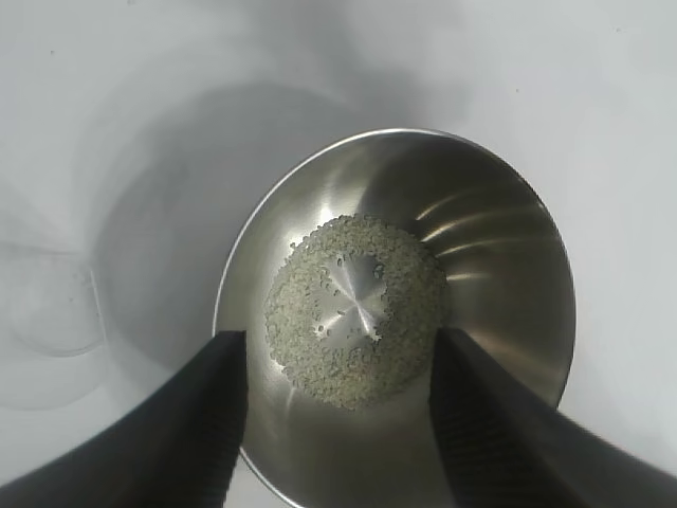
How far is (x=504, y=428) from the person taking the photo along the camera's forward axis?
0.08 metres

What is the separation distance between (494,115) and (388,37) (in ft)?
0.32

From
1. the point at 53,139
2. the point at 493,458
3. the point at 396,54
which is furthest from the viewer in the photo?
the point at 396,54

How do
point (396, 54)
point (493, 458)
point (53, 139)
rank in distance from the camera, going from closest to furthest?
1. point (493, 458)
2. point (53, 139)
3. point (396, 54)

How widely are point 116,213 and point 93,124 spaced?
5.5 cm

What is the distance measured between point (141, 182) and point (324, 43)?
6.15 inches

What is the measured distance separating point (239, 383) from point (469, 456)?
48 mm

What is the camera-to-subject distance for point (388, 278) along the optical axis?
37.7cm

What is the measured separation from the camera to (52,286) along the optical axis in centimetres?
32.7

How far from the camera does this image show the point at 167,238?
13.79 inches

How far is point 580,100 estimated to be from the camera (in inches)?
16.69

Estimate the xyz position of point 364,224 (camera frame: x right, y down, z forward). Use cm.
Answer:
(1.3, -0.8, 37.1)

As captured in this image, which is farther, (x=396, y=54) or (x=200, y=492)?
(x=396, y=54)

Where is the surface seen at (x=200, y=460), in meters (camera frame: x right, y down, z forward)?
(-0.023, 0.036, 0.087)

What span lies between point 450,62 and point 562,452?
1.195 ft

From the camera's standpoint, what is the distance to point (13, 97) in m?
0.31

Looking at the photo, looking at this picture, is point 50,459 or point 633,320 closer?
point 50,459

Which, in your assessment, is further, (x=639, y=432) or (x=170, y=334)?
(x=639, y=432)

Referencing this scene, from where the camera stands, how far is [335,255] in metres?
0.37

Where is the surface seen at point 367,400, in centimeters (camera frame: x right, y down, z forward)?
(1.5, 11.3, 37.3)

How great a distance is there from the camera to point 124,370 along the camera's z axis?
35.0cm

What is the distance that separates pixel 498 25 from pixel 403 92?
0.09 m

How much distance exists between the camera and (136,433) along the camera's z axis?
78mm
